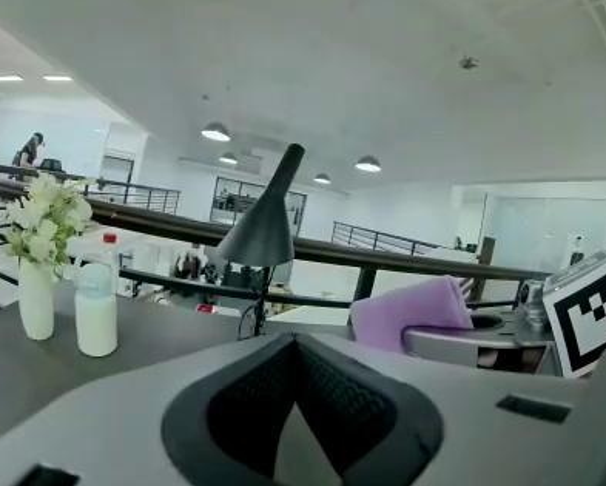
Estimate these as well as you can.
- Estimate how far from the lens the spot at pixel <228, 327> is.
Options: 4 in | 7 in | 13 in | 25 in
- 25 in
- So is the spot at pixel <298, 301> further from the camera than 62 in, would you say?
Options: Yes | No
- No
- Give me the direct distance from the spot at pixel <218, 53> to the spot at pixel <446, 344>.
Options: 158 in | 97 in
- 158 in
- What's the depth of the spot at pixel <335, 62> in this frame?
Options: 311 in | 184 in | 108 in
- 108 in
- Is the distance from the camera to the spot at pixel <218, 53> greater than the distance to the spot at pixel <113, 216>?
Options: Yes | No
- Yes
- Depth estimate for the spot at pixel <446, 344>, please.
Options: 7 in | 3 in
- 7 in
